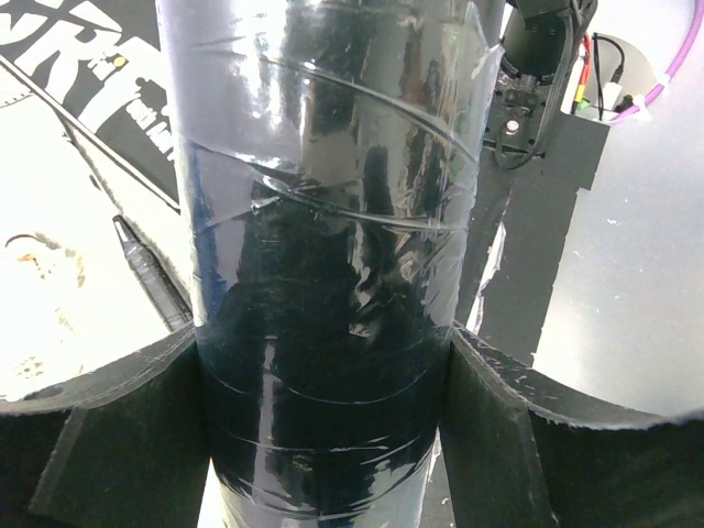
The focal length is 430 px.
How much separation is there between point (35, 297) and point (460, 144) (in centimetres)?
43.9

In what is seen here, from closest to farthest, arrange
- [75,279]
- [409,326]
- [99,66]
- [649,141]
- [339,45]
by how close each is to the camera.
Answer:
1. [339,45]
2. [409,326]
3. [649,141]
4. [75,279]
5. [99,66]

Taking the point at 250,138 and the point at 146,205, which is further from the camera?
the point at 146,205

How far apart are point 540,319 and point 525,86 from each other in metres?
0.21

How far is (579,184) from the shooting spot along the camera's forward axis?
35.9cm

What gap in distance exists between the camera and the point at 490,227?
35.8cm

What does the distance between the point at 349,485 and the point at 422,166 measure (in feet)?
0.26

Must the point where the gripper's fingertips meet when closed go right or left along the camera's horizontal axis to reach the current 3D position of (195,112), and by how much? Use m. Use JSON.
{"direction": "left", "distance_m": 0.023}

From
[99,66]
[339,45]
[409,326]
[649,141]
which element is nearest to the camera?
[339,45]

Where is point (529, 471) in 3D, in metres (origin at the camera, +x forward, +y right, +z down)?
(0.067, 0.028, 0.032)

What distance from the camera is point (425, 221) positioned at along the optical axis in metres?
0.09

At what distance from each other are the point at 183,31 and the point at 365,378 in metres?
0.08

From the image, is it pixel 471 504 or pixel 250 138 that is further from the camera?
pixel 471 504

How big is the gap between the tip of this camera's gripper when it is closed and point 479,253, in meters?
0.23

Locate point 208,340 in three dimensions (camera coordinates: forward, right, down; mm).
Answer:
(99, -33, 17)

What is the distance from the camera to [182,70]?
0.08 m

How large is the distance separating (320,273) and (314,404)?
0.03m

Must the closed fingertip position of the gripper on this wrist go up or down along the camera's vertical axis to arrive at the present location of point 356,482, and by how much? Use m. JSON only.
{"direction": "down", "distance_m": 0.036}

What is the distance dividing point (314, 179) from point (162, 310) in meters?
0.32

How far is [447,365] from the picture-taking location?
0.371ft

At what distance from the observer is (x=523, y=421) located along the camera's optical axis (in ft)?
0.23

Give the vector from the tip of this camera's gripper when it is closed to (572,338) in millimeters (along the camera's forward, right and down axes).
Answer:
(175, 174, 36)

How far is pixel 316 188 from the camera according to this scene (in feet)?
0.26

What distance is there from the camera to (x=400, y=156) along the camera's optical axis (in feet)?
0.26

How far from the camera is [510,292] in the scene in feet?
1.11

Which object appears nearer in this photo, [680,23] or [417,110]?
[417,110]

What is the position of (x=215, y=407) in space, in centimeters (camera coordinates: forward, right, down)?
(10.6, -3.3, 3.5)
